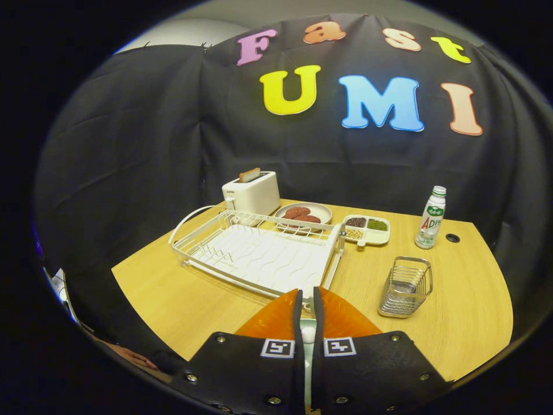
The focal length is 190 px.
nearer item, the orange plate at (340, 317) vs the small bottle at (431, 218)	The orange plate
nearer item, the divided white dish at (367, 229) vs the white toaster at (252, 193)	The divided white dish
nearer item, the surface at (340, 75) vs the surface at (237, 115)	The surface at (340, 75)
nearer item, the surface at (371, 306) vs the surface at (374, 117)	The surface at (371, 306)
